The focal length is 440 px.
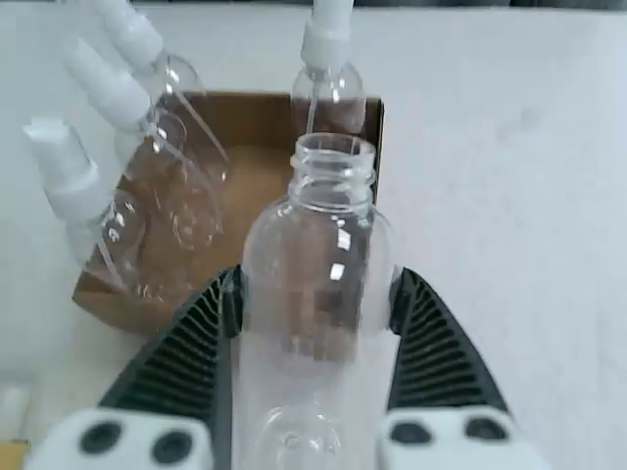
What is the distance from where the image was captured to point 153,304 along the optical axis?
0.241 metres

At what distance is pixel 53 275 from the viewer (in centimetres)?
32.1

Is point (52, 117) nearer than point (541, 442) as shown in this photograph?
No

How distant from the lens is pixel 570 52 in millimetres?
398

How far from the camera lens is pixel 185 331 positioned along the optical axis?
0.104 metres

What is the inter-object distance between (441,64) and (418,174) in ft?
0.437

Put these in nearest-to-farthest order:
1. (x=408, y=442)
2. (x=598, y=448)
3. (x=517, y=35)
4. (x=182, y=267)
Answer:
1. (x=408, y=442)
2. (x=598, y=448)
3. (x=182, y=267)
4. (x=517, y=35)

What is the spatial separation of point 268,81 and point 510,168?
229 mm

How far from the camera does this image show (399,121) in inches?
14.60

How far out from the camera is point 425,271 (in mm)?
294

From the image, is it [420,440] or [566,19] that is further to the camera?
[566,19]

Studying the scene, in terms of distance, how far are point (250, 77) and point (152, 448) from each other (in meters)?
0.398

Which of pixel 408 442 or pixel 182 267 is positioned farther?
pixel 182 267

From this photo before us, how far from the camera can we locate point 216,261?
31.6cm

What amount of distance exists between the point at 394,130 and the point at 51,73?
35.8 cm

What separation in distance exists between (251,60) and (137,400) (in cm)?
40.8

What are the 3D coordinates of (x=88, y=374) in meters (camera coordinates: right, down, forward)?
(-0.147, 0.087, 0.277)

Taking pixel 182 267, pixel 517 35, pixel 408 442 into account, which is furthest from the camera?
pixel 517 35

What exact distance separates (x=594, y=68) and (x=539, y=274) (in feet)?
0.719

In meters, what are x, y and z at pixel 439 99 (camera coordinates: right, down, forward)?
(0.100, -0.117, 0.381)

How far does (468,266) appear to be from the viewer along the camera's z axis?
293 millimetres

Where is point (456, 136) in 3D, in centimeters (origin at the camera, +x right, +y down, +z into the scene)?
(10.7, -8.0, 35.6)

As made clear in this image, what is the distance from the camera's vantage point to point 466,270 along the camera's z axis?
0.292 metres
